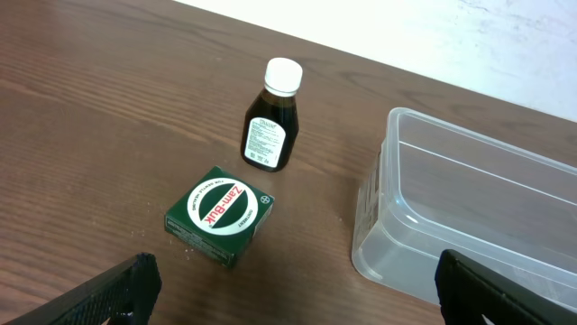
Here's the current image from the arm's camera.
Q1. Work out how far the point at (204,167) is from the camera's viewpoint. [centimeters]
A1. roughly 29.4 cm

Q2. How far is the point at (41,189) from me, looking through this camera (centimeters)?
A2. roughly 23.8 cm

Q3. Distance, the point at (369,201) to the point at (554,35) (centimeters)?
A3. roughly 53.6 cm

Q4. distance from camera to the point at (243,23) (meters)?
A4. roughly 0.554 m

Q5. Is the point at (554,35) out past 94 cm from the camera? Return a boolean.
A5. false

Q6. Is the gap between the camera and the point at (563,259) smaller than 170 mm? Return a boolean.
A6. false

